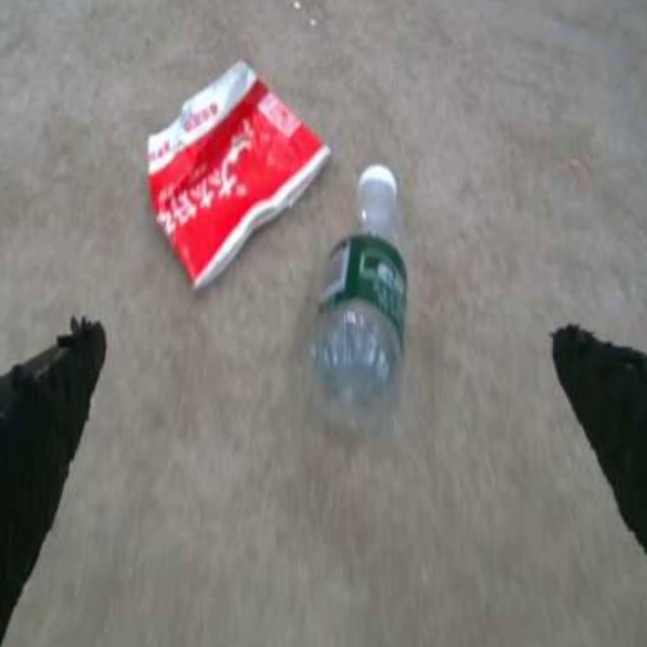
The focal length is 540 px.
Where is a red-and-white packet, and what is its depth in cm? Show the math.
Location: (233, 162)
Edges: (161, 226), (287, 107)
Apparent size = sqrt((287 - 161)^2 + (226 - 107)^2) = 173 px
True size: about 14.9 cm
Depth = focal length * true size / apparent size = 540 * 14.9 / 173 = 46.5 cm
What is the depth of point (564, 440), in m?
0.365
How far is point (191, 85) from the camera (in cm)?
53.5
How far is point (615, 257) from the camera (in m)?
0.457
